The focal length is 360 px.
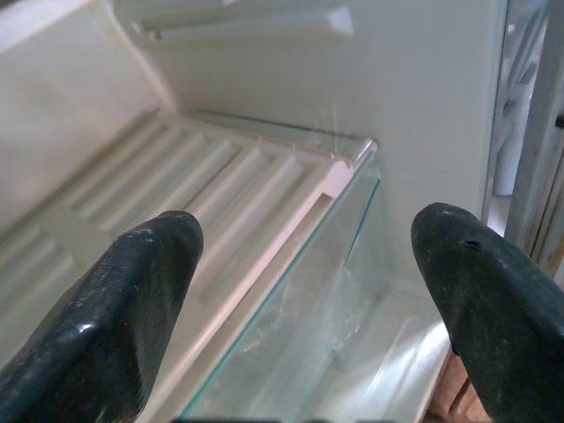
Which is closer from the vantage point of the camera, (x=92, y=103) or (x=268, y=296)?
(x=268, y=296)

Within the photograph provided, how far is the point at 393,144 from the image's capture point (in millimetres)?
265

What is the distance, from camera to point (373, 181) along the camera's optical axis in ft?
0.940

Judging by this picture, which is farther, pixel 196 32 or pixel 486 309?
pixel 196 32

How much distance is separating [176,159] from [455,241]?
306 mm

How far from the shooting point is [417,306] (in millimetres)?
392

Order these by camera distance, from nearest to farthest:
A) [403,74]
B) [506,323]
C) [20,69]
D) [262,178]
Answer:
[506,323] < [403,74] < [262,178] < [20,69]

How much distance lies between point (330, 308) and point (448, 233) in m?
0.252

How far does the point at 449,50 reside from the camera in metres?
0.193

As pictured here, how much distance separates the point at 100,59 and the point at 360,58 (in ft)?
0.925

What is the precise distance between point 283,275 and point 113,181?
22.6 centimetres

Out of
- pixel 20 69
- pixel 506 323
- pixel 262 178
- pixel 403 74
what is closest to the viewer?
pixel 506 323

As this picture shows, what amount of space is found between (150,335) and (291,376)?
0.880 ft

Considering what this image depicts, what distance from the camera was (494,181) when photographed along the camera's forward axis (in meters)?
0.245

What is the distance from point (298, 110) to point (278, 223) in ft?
0.376

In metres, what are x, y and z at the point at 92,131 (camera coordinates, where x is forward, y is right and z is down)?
(0.386, -0.205, -0.085)

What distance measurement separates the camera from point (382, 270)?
385 mm

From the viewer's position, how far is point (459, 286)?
3.02 inches

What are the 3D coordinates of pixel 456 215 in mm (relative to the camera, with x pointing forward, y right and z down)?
(81, 39, 1)

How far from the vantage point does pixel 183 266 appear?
88mm

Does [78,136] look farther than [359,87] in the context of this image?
Yes

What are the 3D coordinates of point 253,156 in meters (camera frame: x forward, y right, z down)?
(0.289, -0.024, -0.043)

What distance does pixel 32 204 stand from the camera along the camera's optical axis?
376 mm
